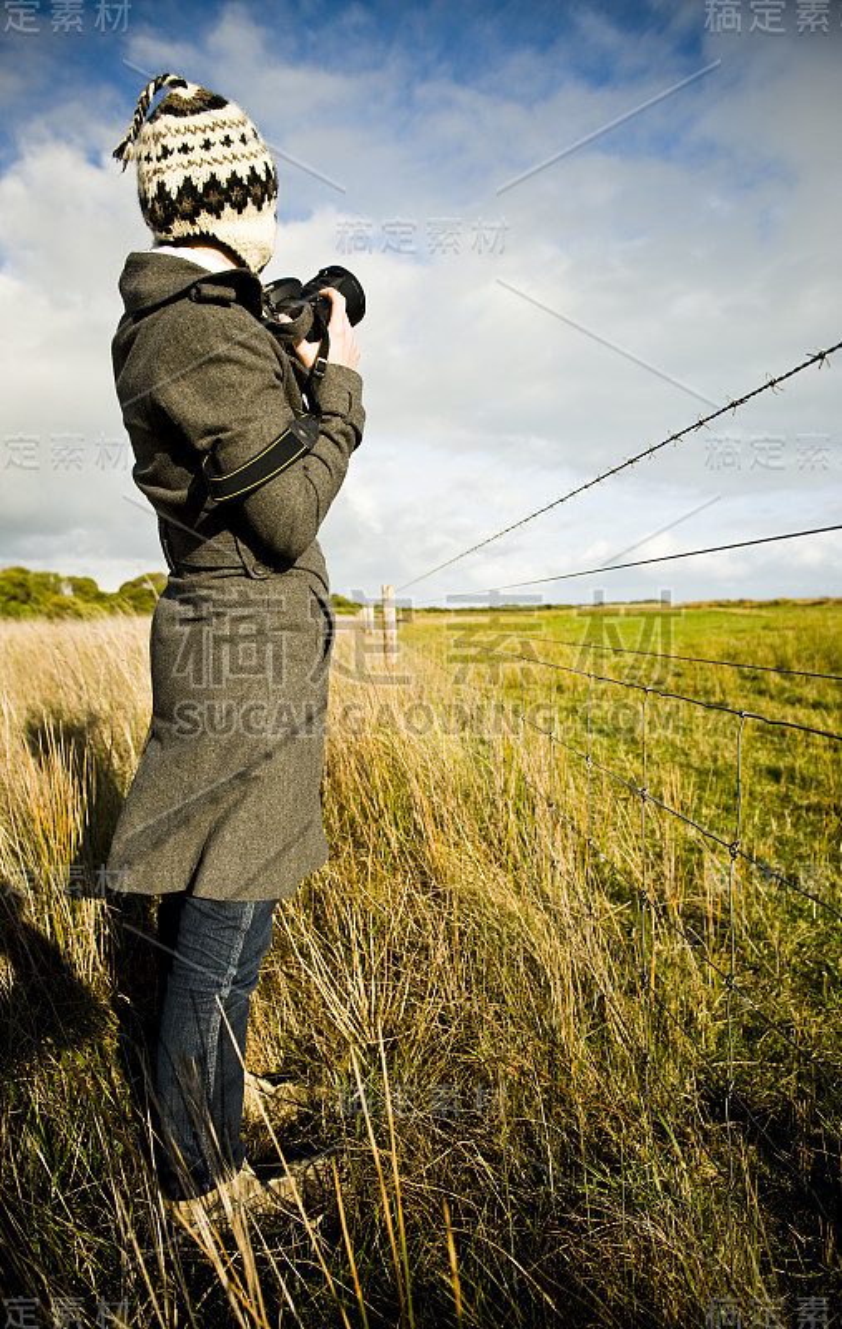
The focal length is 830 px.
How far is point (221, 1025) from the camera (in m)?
1.314
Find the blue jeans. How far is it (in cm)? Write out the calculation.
Pixel: (205, 1035)
Opposite edges: (188, 1195), (215, 902)
Size in pixels = sqrt((215 - 188)^2 + (1195 - 902)^2) = 294 px
Actual size ≈ 45.4 cm
Distance = focal length * actual size / size in pixels = 830 * 45.4 / 294 = 128.2 cm
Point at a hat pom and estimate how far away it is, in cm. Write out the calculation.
Pixel: (141, 113)
Opposite edges: (117, 160), (170, 73)
Size in pixels = sqrt((170 - 117)^2 + (160 - 73)^2) = 102 px
Actual size ≈ 16.1 cm
Distance = focal length * actual size / size in pixels = 830 * 16.1 / 102 = 131.0 cm
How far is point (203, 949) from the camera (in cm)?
127.0
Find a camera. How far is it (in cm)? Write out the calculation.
Pixel: (309, 294)
Opposite edges: (264, 303), (364, 294)
Size in pixels = sqrt((364 - 264)^2 + (303 - 294)^2) = 100 px
Actual size ≈ 17.0 cm
Distance = focal length * actual size / size in pixels = 830 * 17.0 / 100 = 141.1 cm
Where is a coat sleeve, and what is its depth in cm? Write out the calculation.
Pixel: (253, 416)
Opposite edges: (180, 306), (326, 512)
Size in pixels = sqrt((326 - 180)^2 + (512 - 306)^2) = 252 px
Actual size ≈ 34.9 cm
Distance = focal length * actual size / size in pixels = 830 * 34.9 / 252 = 114.9 cm
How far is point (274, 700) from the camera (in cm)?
126.4
